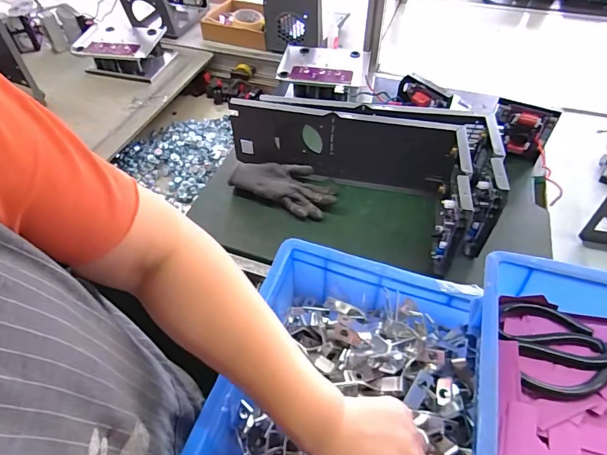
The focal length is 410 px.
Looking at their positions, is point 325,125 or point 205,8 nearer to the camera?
point 325,125

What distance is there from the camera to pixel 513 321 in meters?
0.420

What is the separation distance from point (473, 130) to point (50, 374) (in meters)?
0.655

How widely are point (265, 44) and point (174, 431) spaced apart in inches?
38.07

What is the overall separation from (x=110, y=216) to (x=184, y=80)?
0.829 meters

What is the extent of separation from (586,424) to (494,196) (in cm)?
31.2

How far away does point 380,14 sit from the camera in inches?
36.81

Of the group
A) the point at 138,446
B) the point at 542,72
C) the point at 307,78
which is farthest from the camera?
the point at 542,72

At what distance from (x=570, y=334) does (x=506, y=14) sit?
3.920ft

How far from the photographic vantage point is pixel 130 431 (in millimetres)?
294

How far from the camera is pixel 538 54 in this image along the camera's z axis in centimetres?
118.4

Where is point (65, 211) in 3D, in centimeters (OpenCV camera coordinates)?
(-14.0, -1.0, 23.9)

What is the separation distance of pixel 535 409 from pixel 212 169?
0.708m

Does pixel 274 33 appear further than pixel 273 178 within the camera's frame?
Yes

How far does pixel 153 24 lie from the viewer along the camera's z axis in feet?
3.629

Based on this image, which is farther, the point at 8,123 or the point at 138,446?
the point at 138,446

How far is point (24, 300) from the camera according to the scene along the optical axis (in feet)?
0.683

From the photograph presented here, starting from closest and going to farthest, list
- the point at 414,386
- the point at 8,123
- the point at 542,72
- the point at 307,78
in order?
the point at 8,123 < the point at 414,386 < the point at 307,78 < the point at 542,72

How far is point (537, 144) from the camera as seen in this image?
76.5 cm

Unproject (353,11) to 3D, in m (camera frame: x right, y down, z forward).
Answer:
(0.146, -0.641, 1.170)

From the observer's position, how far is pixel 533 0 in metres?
1.284

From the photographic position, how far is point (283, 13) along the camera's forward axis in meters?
0.983

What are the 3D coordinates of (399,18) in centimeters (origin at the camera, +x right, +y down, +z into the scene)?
(29.1, -64.1, 121.3)
